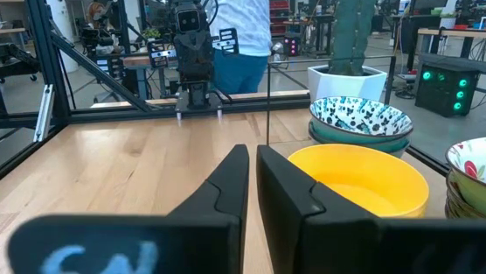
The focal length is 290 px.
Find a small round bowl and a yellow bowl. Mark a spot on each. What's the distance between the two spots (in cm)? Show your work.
Small round bowl: at (475, 156), depth ≈ 24.0 cm
Yellow bowl: at (368, 176), depth ≈ 30.6 cm
Difference across the image ≈ 6.5 cm
Depth difference = 30.6 - 24.0 = 6.6 cm
Distance = sqrt(difference across the image^2 + depth difference^2) = sqrt(6.5^2 + 6.6^2) = 9.3 cm
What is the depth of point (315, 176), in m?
0.32
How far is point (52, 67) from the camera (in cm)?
78.6
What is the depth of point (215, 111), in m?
0.83
